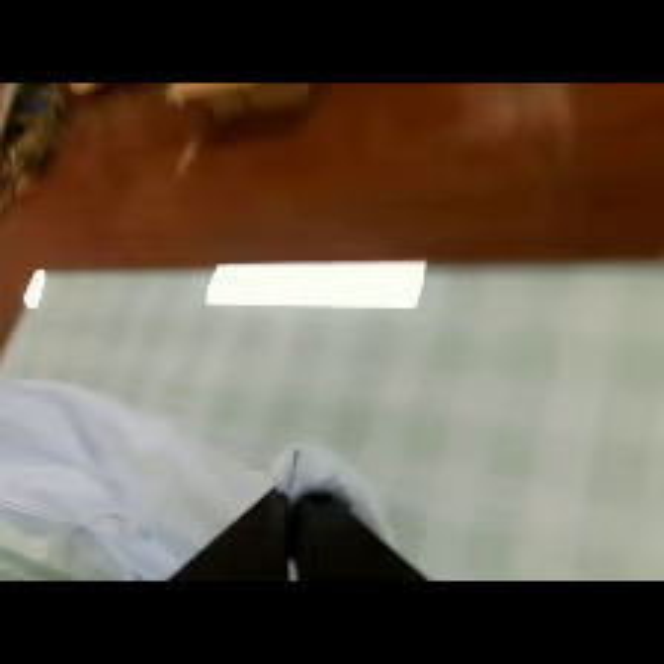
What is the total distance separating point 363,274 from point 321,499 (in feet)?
1.827

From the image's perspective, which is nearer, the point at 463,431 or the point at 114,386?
the point at 463,431

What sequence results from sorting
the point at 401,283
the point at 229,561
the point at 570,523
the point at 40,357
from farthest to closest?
the point at 40,357 → the point at 401,283 → the point at 570,523 → the point at 229,561

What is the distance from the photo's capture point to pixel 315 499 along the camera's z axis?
0.586 ft

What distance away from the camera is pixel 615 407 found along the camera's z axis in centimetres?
52.1

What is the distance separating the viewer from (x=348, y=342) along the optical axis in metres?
0.683

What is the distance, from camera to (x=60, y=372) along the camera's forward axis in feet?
2.944

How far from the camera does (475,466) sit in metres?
0.554

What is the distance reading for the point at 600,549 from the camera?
1.571 ft

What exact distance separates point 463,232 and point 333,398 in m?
0.219

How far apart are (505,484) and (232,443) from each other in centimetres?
27.7

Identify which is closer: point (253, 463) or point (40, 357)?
point (253, 463)

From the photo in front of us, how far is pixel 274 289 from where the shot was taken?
774mm

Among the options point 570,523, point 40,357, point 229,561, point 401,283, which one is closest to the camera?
point 229,561

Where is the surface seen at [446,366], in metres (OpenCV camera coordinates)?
(0.142, -0.004, 0.612)

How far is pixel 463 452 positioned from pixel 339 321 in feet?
0.664

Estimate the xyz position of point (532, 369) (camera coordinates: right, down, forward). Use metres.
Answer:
(0.203, -0.001, 0.568)

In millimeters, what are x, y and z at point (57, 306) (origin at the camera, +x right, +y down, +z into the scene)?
(-334, -92, 984)

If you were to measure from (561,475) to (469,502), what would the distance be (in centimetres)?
7.2

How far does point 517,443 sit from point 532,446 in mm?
12

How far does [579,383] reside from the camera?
0.542 m

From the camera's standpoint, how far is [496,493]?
534 millimetres

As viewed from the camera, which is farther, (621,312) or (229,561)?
(621,312)
